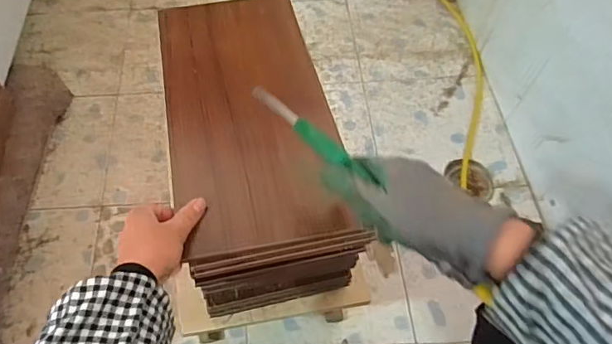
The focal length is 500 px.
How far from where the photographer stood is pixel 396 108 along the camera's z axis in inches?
49.54

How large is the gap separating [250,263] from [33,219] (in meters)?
0.749

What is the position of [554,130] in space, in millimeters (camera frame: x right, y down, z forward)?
(502, -88, 1069)

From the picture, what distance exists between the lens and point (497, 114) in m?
1.273

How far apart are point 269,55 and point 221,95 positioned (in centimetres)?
9.2

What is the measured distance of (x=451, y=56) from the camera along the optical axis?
53.49 inches

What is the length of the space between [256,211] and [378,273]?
21.63 inches

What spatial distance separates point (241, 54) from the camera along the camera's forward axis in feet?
2.157

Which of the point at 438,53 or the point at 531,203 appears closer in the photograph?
the point at 531,203

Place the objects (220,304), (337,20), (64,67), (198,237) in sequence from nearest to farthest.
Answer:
(198,237) → (220,304) → (64,67) → (337,20)

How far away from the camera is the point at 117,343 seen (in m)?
0.358

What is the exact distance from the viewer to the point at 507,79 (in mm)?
1245

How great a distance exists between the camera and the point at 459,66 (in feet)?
4.396

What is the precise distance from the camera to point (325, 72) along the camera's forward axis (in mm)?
1302

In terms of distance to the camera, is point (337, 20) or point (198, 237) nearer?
point (198, 237)

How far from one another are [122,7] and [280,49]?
0.983 meters

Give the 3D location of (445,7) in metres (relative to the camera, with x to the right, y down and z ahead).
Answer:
(0.404, -0.481, 1.469)

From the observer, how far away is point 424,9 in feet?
4.794

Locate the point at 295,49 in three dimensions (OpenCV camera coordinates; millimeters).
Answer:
(-15, -166, 662)

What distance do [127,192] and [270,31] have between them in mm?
588

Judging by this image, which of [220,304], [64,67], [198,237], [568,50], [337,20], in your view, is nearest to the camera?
[198,237]

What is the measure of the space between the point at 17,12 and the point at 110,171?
1.480 ft

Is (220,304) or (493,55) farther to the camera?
(493,55)
